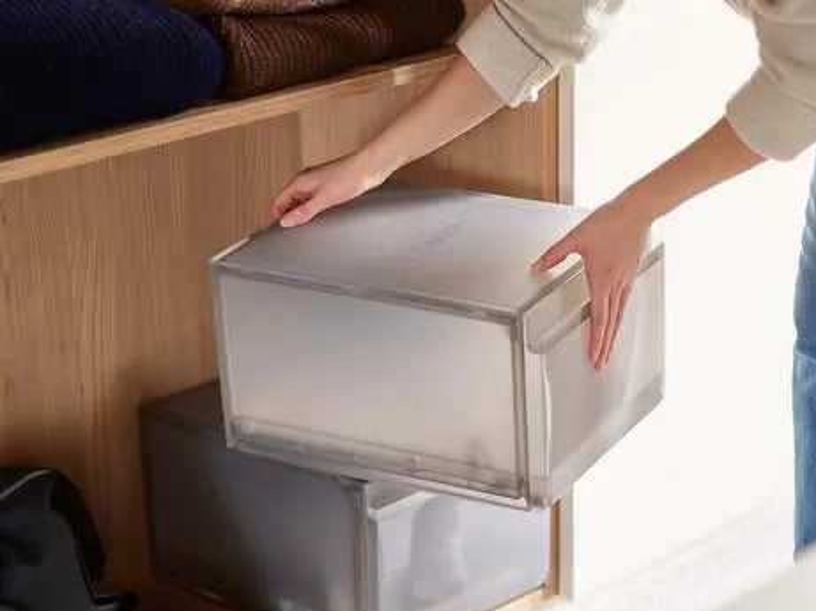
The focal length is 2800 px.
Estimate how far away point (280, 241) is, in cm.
285.4
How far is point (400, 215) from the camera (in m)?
2.938
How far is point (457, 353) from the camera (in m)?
2.763
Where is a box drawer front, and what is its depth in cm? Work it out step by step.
Location: (590, 392)
Edge pixels: (531, 496), (661, 252)
Span in the image = √((661 − 531)² + (496 − 252)²) = 276 px
Physical span ≈ 28.0 cm
Depth = focal length × physical span / span in the image = 2800 × 28.0 / 276 = 284.1 cm
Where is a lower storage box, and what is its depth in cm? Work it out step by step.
Location: (326, 539)
Edge pixels: (149, 489), (521, 595)
Span in the image = √((521 − 149)² + (595 − 489)²) = 387 px
Physical span ≈ 42.4 cm
Depth = focal length × physical span / span in the image = 2800 × 42.4 / 387 = 306.8 cm
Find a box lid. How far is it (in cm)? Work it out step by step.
Location: (422, 247)
Edge pixels: (213, 261), (577, 261)
Span in the image = 577 − 213 = 364 px
Physical span ≈ 37.0 cm
Depth = focal length × physical span / span in the image = 2800 × 37.0 / 364 = 284.6 cm
